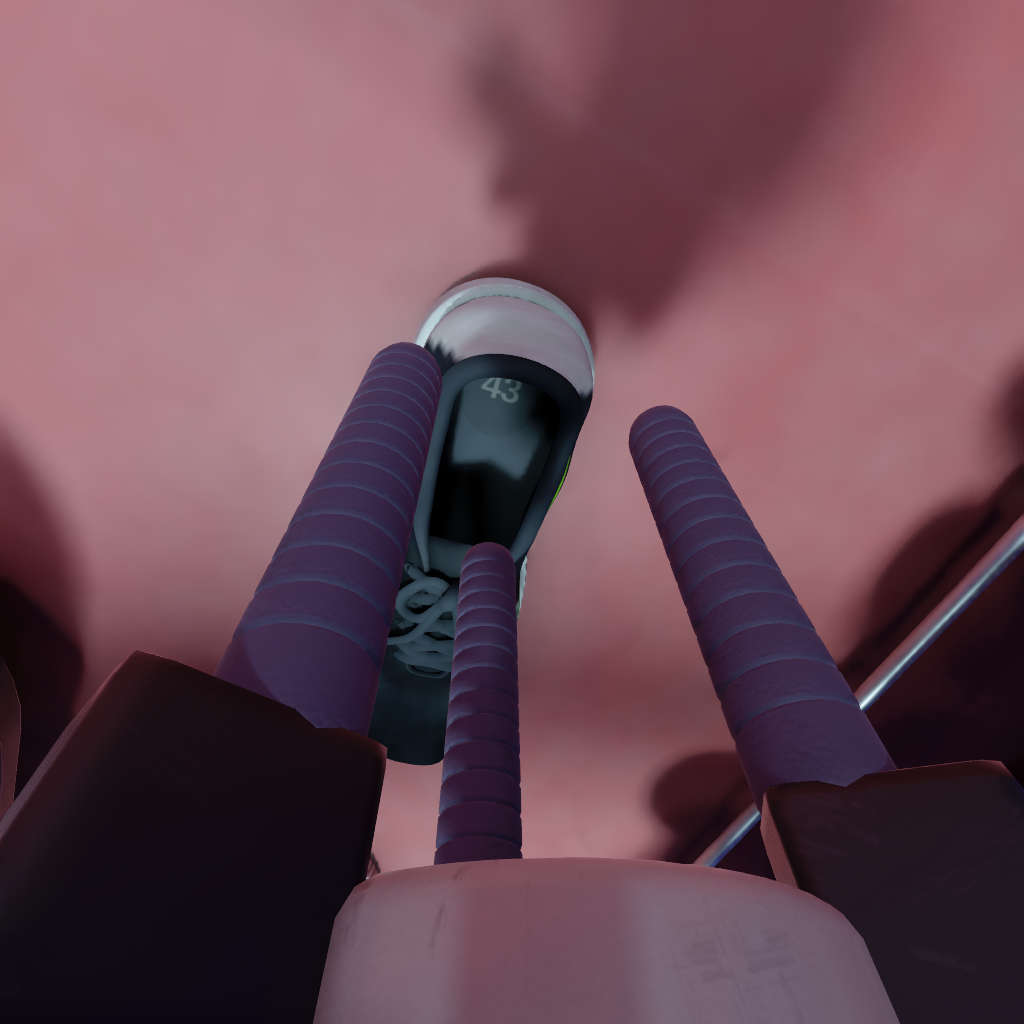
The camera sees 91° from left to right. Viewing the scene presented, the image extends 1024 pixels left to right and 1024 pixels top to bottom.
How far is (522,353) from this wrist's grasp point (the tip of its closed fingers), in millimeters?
66

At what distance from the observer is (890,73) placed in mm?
230

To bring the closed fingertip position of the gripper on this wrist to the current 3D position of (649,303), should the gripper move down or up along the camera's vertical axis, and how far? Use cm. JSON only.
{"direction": "up", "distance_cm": 9.4}

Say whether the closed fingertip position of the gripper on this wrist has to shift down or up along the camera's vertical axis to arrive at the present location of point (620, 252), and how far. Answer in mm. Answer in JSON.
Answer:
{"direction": "up", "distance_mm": 115}

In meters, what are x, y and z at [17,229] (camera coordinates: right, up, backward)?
(-0.228, 0.131, -0.232)

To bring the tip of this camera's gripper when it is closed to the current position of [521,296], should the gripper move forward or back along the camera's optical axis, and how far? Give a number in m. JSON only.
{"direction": "forward", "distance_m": 0.094}

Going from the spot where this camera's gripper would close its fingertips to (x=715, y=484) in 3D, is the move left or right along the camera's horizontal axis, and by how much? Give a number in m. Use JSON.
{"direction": "right", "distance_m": 0.038}

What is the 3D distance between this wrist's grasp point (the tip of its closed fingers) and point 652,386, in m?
0.172

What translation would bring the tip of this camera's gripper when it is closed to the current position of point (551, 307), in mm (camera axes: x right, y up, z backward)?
(17, 81, -97)

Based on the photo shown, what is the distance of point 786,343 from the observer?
27.9cm

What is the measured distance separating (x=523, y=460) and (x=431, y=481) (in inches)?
2.72

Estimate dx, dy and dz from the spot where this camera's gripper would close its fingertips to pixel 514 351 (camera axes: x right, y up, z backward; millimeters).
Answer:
(-1, 44, -49)

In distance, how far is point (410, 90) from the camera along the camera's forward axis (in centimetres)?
22.1

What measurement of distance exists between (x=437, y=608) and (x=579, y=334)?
14.8 centimetres

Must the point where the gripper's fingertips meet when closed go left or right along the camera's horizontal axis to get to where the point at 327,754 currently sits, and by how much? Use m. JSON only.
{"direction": "left", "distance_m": 0.019}

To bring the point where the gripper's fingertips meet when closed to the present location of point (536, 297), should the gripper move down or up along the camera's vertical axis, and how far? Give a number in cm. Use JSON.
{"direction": "up", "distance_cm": 8.5}

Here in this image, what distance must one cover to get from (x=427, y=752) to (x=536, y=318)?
0.868 feet

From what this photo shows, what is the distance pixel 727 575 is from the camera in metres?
0.081

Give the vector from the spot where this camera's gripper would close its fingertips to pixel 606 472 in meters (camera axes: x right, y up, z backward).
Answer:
(0.055, 0.008, -0.164)

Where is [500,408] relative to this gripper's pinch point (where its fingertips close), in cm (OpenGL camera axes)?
(-0.8, 3.7, -11.5)
